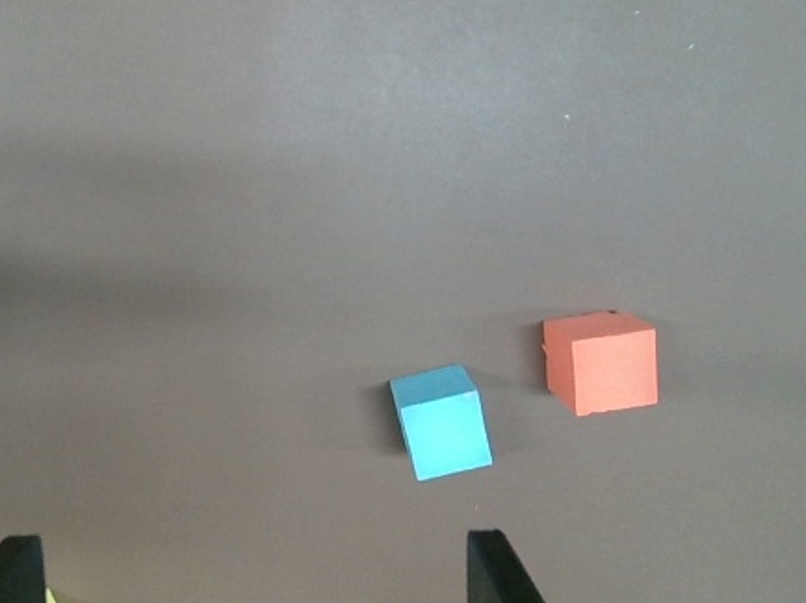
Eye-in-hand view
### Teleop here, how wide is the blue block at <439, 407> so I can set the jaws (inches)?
2.3

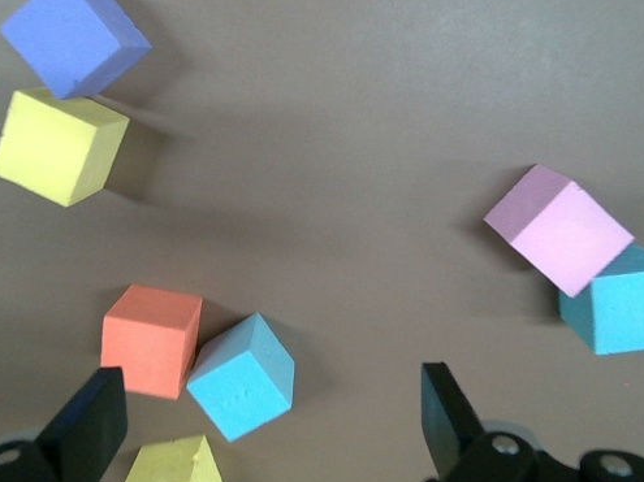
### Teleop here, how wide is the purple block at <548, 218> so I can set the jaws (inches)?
2.3

